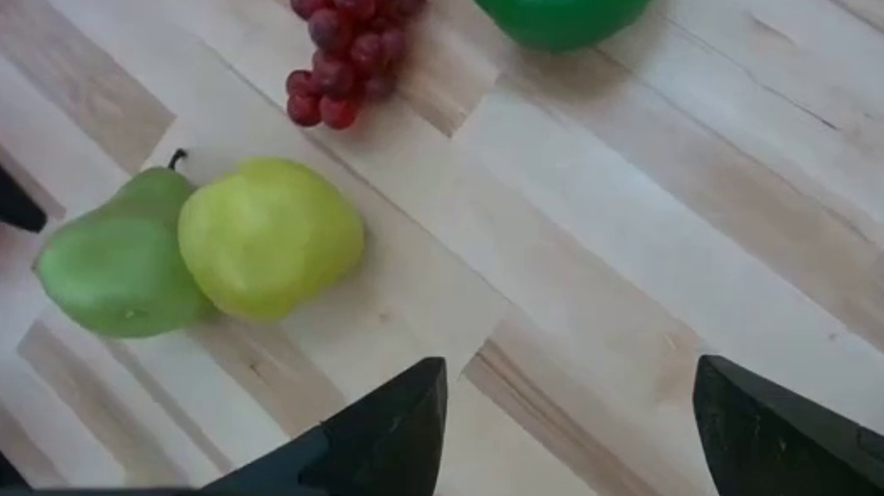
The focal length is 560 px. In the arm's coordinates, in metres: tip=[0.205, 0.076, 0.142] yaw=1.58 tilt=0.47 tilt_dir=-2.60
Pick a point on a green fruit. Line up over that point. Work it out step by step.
Green fruit: pixel (113, 274)
Where the gripper would land: (630, 342)
Offset right in the image ≈ -0.231 m
Offset up in the image ≈ 0.031 m
Image right, in the arm's axes = (cos(yaw), sin(yaw)) = (cos(1.58), sin(1.58)) = (-0.009, 1.000)
Image up, in the arm's axes = (-sin(yaw), cos(yaw)) = (-1.000, -0.009)
Move = offset right × image right + offset up × image up = -0.231 × (-0.009, 1.000) + 0.031 × (-1.000, -0.009) = (-0.029, -0.231) m
Goal = tip + move = (0.205, 0.076) + (-0.029, -0.231) = (0.176, -0.155) m
Length of the move = √((-0.029)² + (-0.231)²) = 0.233 m
Lined up to begin with (within 0.02 m)? 0.233 ≥ 0.02, so no
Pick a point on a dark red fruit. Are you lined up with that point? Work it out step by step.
Dark red fruit: pixel (301, 2)
Where the gripper would land: (630, 342)
Offset right in the image ≈ -0.146 m
Offset up in the image ≈ 0.157 m
Image right, in the arm's axes = (cos(yaw), sin(yaw)) = (cos(1.58), sin(1.58)) = (-0.009, 1.000)
Image up, in the arm's axes = (-sin(yaw), cos(yaw)) = (-1.000, -0.009)
Move = offset right × image right + offset up × image up = -0.146 × (-0.009, 1.000) + 0.157 × (-1.000, -0.009) = (-0.156, -0.147) m
Goal = tip + move = (0.205, 0.076) + (-0.156, -0.147) = (0.049, -0.071) m
Length of the move = √((-0.156)² + (-0.147)²) = 0.214 m
Lined up (within 0.02 m)? 0.214 ≥ 0.02, so no
